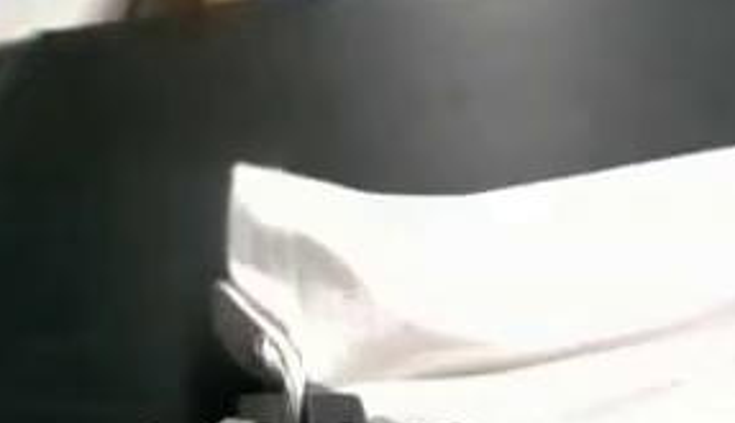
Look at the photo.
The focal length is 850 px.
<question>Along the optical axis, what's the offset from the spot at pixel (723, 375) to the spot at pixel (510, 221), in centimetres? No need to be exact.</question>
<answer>4</answer>
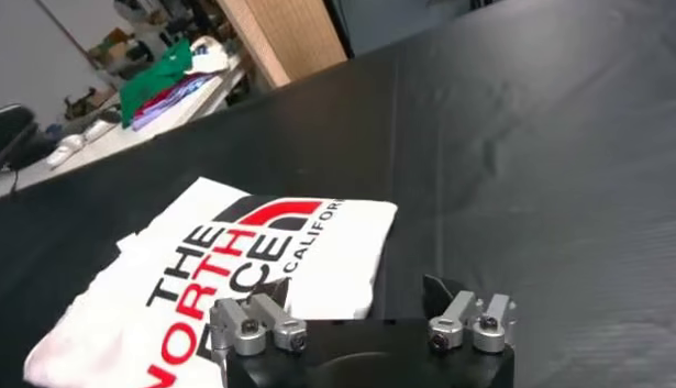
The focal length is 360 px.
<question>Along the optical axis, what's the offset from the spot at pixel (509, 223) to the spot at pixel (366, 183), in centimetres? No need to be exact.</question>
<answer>10</answer>
